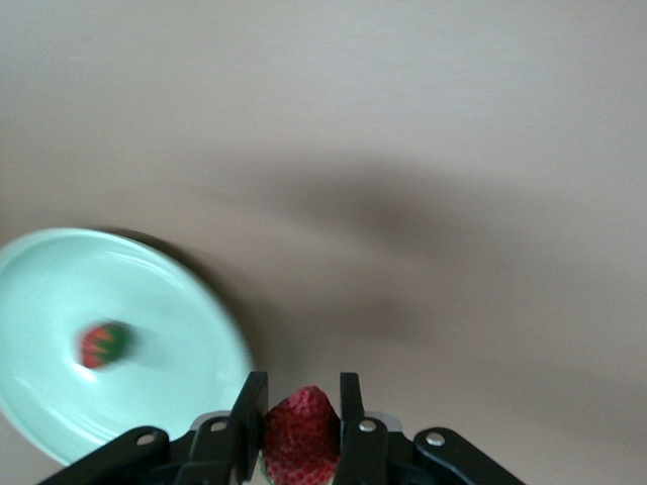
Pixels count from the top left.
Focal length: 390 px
[request] Order the mint-green plate at 192,303 and the strawberry at 300,437 by distance to the camera: which is closest?
[reply] The strawberry.
[request] Range to point 623,75? (in inches)
[reply] 7 inches.
[request] Give me the range from the camera to point 318,79. (in inches)
[reply] 8 inches.
[request] At what distance from the camera does point 156,403 appear? (in inches)
[reply] 12 inches.
